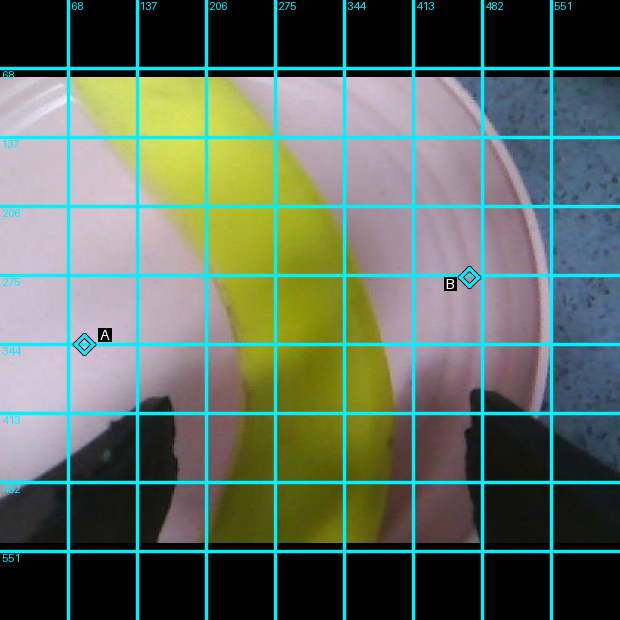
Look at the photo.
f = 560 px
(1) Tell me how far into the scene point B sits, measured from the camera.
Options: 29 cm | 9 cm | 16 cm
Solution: 16 cm
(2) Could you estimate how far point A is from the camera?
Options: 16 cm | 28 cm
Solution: 16 cm
